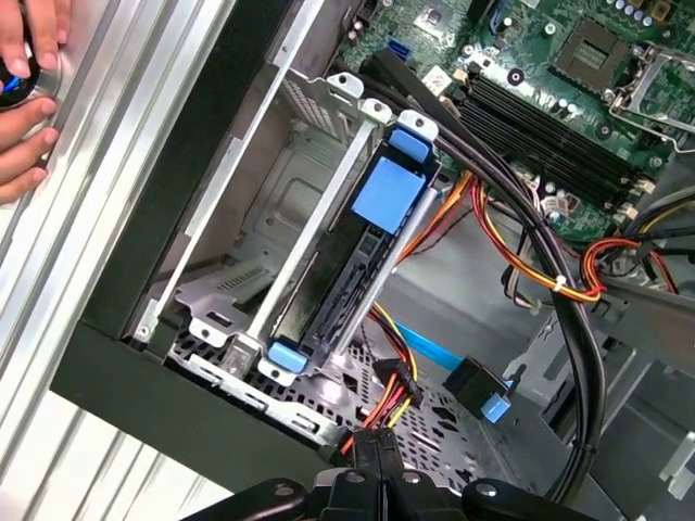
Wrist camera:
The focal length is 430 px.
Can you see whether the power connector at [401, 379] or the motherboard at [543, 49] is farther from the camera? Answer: motherboard
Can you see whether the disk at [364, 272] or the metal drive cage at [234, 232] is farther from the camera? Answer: metal drive cage
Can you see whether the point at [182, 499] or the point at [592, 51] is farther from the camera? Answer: point at [592, 51]
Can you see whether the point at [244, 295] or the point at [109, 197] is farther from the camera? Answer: point at [109, 197]
